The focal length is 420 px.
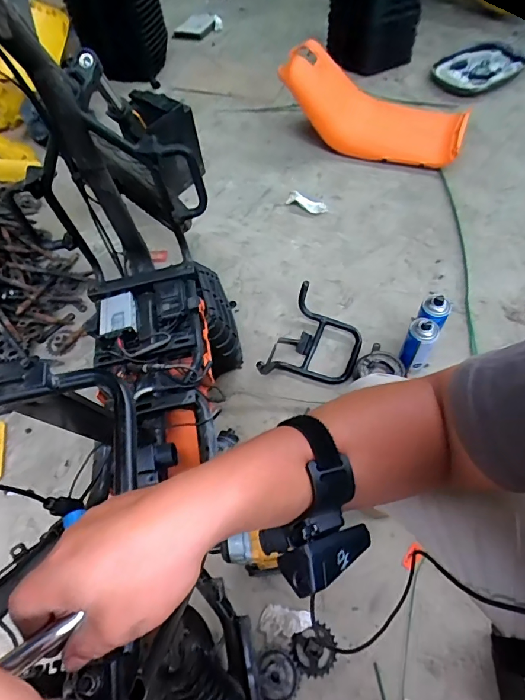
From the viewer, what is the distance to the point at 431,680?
0.721 m

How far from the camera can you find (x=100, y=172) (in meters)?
0.693

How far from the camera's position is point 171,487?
254 mm

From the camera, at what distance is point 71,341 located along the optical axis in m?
1.132

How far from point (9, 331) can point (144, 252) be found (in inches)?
19.69

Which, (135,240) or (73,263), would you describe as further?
(73,263)

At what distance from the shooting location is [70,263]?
1.214 m

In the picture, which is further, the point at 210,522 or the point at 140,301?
the point at 140,301

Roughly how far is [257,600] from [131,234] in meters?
0.755

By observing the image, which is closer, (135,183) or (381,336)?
(135,183)

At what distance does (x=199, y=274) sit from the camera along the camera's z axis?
3.087 feet

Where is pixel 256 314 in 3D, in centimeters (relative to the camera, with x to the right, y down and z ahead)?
(-1.6, -9.9, 114.7)

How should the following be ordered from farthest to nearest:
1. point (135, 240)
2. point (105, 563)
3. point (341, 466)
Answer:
1. point (135, 240)
2. point (341, 466)
3. point (105, 563)

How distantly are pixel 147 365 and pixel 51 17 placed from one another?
1.487m

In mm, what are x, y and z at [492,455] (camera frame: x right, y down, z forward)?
(171, 78, 308)

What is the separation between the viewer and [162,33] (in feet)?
4.703

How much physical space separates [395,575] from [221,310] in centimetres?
65.1

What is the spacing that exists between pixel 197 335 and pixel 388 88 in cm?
101.2

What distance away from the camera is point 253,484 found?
25.7cm

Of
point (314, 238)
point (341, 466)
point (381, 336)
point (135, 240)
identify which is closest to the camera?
point (341, 466)

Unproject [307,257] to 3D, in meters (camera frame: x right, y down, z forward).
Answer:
(0.128, -0.263, 1.187)

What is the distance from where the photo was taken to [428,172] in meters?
1.213

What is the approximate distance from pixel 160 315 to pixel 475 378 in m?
0.635
